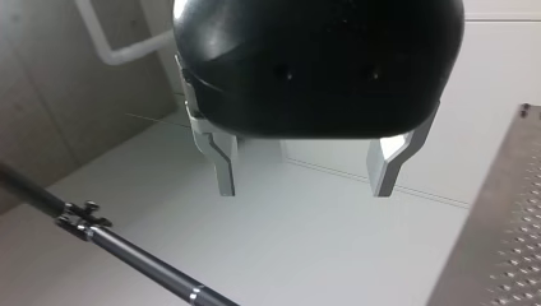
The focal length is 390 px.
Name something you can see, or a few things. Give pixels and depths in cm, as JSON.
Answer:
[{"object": "clipped post", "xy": [82, 221], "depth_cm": 65.5}]

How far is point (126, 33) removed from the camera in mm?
2206

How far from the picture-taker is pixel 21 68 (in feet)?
6.682

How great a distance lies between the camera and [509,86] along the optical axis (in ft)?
3.816

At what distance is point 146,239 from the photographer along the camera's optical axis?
1690 mm

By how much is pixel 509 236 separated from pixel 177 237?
1.396 metres

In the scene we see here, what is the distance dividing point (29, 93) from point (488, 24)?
2165mm

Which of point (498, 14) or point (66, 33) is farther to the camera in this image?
point (66, 33)

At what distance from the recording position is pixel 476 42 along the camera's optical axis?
3.775 ft

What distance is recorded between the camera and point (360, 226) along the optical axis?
152.5cm

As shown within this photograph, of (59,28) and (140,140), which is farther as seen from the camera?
(140,140)

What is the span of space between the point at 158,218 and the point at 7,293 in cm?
65.9

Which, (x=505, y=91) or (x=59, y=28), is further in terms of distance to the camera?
(x=59, y=28)

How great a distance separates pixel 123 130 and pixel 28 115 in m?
0.555

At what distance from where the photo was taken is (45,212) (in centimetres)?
62.4

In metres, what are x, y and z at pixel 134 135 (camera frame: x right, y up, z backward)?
(-0.934, 0.174, -2.607)

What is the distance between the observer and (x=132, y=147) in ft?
8.021

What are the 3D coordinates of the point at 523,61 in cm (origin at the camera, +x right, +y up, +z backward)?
(70.9, 28.4, -110.3)
